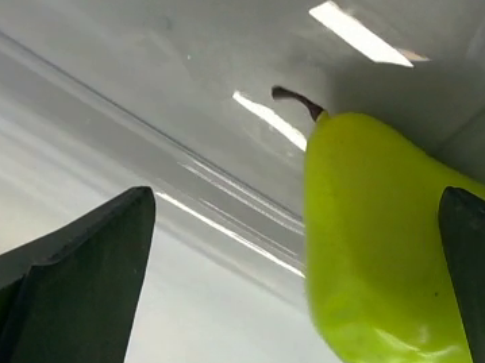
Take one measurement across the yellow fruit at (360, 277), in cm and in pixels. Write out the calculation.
Actual size ~ 7.3 cm
Edges: (340, 357), (397, 132)
Apparent size = sqrt((397 - 340)**2 + (357 - 132)**2) = 232 px
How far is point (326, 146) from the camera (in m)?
0.172
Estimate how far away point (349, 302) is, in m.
0.150
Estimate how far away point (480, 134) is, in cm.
18.5
